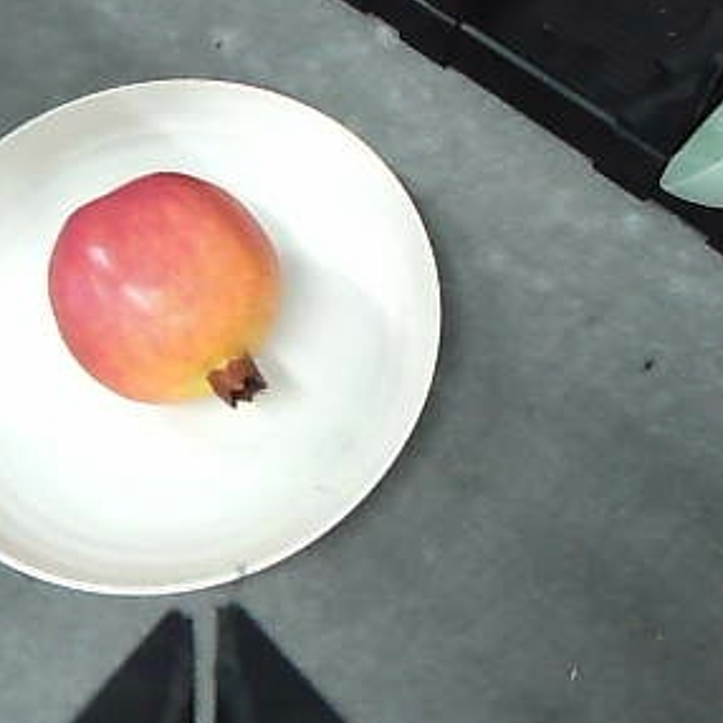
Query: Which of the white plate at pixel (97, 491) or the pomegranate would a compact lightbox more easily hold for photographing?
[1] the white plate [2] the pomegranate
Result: 2
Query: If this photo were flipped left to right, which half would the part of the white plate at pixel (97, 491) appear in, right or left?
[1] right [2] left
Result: 1
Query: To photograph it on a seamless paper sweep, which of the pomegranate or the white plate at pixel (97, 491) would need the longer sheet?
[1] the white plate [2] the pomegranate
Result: 1
